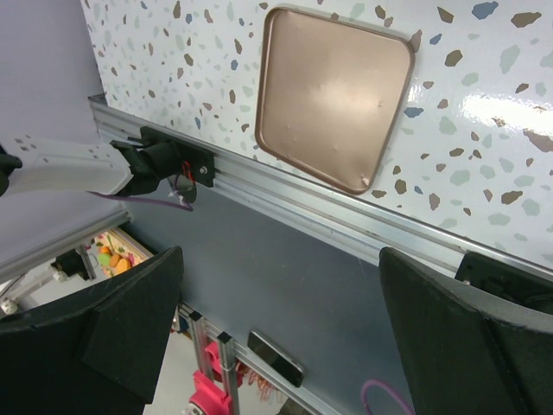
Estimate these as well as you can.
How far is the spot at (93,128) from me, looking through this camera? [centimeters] approximately 79.3 cm
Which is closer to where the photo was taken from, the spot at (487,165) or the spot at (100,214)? the spot at (487,165)
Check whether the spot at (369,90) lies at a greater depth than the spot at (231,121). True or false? false
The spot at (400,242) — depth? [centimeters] approximately 43.5 cm
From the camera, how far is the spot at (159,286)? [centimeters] approximately 12.1 cm
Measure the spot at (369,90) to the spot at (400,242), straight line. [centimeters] approximately 19.2 cm
